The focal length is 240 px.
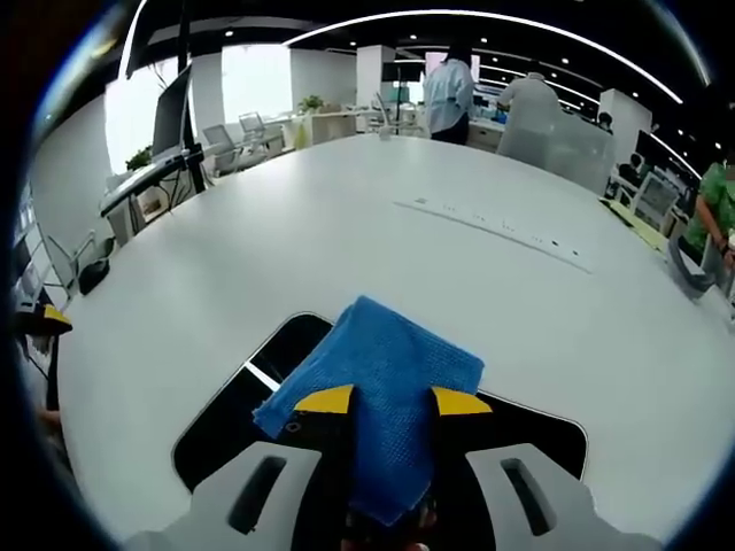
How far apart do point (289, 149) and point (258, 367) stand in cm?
480.6

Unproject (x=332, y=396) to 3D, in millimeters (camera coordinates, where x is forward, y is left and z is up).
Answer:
(97, 20, -51)

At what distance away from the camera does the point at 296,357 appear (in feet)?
0.49

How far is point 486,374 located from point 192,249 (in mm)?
367

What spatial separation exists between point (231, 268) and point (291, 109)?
5919 millimetres

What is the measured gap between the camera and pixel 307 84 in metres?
4.17

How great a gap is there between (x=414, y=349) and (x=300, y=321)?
0.295ft

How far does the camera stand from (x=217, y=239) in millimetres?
275

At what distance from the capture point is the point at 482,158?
0.61m

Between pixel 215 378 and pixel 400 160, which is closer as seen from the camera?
pixel 215 378

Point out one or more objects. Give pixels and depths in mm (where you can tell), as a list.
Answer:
- mirror (248, 395)
- blue cleaning cloth (385, 395): 111 mm
- white table (346, 253): 245 mm

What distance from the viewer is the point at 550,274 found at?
0.735 feet

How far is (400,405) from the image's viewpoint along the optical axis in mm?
107

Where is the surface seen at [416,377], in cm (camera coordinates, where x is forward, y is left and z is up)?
(11.8, -2.0, -5.0)

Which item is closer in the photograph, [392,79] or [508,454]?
[508,454]

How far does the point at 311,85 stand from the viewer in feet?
14.01

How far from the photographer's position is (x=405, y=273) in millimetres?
222

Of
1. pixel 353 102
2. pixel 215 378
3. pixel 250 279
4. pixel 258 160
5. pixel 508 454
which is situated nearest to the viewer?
pixel 508 454
